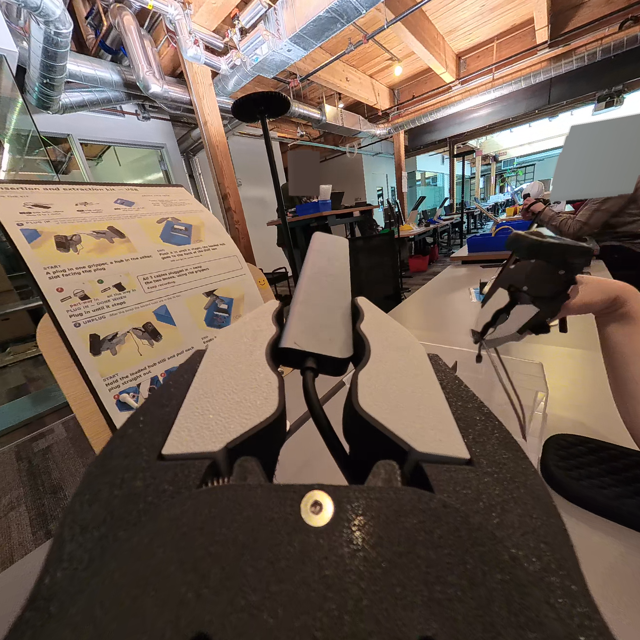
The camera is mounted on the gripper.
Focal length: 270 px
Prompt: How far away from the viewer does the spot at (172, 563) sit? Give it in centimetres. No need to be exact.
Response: 4cm

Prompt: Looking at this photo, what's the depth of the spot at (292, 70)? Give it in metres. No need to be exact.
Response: 3.54m

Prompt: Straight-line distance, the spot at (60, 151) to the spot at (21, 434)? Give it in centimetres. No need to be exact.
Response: 300cm

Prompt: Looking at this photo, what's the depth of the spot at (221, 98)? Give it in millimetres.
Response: 3046mm

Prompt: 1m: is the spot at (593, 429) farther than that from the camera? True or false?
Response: false

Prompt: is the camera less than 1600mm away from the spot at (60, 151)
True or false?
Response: false

